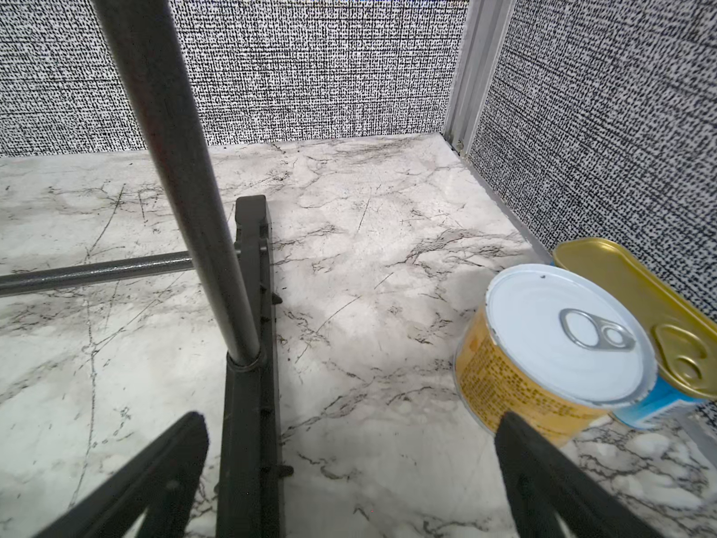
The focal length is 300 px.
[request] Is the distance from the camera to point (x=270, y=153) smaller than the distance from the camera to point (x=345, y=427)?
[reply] no
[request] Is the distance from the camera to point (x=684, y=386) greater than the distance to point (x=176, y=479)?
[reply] yes
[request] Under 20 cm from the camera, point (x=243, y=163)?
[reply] no
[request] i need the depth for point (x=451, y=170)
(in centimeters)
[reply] Around 37.5 cm.
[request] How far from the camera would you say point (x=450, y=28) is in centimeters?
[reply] 39.5 cm or so.
